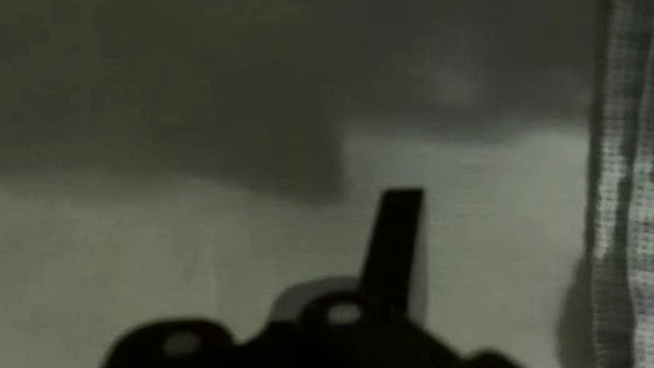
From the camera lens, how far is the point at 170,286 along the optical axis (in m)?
0.194

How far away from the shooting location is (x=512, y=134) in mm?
179

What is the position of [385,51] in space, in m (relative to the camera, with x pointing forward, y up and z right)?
(0.174, 0.025, 0.011)

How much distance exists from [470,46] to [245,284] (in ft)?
0.217

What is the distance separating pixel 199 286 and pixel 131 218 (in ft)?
0.062

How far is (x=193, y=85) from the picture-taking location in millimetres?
179

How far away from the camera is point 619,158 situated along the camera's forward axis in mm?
173

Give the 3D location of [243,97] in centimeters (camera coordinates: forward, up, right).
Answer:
(17.9, 1.7, -1.5)

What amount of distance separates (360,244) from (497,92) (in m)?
0.042

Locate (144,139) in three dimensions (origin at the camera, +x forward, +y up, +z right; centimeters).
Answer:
(18.4, 0.9, -3.3)

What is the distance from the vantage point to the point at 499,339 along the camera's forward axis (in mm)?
195

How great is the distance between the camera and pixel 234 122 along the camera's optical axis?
18.1 centimetres

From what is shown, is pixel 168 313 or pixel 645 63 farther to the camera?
pixel 168 313

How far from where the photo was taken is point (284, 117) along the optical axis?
180 mm

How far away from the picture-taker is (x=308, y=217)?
18.7cm

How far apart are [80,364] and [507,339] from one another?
0.086 m

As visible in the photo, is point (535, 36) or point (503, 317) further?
point (503, 317)

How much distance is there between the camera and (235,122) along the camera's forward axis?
181 mm

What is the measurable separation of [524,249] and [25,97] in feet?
0.326

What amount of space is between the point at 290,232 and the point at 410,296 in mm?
61
